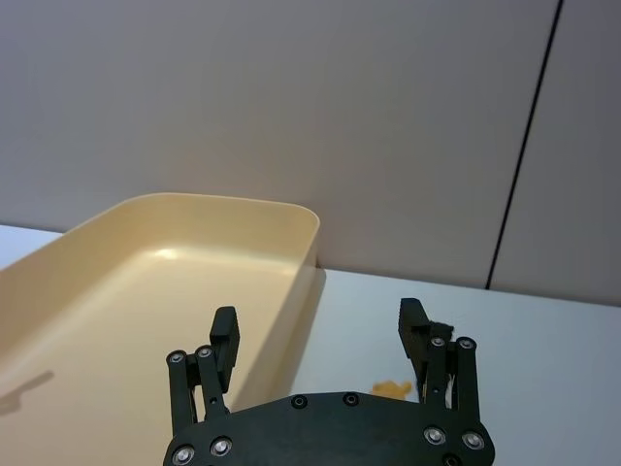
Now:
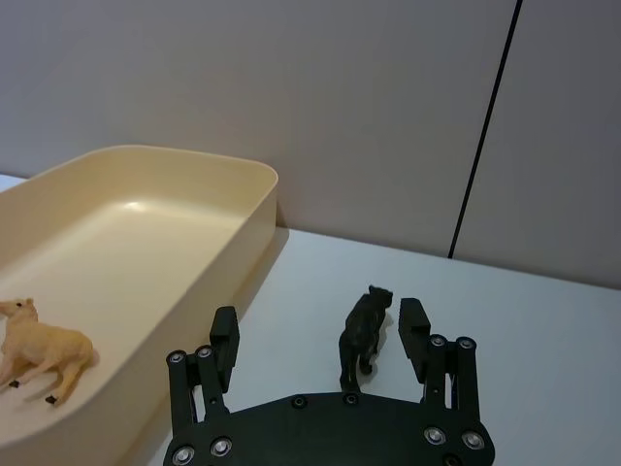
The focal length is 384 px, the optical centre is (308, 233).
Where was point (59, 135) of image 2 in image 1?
[89, 185]
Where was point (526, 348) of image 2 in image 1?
[585, 375]
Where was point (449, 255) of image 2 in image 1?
[487, 287]
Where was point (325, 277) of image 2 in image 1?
[373, 315]
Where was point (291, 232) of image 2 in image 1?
[327, 272]
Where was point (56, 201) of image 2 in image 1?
[96, 251]
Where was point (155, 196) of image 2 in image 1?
[188, 242]
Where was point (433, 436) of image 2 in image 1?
on the gripper
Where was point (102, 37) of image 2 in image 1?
[143, 92]
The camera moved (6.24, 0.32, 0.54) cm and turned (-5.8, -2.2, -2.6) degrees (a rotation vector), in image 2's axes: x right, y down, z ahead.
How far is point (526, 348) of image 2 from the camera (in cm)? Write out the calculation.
Same point in image 1: (585, 375)
Lens distortion: small
With the camera's turn undone = (585, 375) rotated by (5.8, 2.2, 2.6) degrees = (592, 348)
Disparity in x = 592 − 526 = 66 px
Pixels from centre = 592 − 308 = 284 px
Depth = (focal length × move right − pixels from centre × move ahead) / disparity = (384 × 6.24 − 284 × 0.54) / 66 = (2396.16 − 153.36) / 66 = 2242.8 / 66 = 34.0 cm
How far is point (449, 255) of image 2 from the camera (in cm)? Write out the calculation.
Same point in image 1: (487, 287)
Lens distortion: small
With the camera's turn undone = (487, 287) rotated by (5.8, 2.2, 2.6) degrees = (502, 257)
Disparity in x = 502 − 449 = 53 px
Pixels from centre = 502 − 308 = 194 px
Depth = (focal length × move right − pixels from centre × move ahead) / disparity = (384 × 6.24 − 194 × 0.54) / 53 = (2396.16 − 104.76) / 53 = 2291.4 / 53 = 43.2 cm
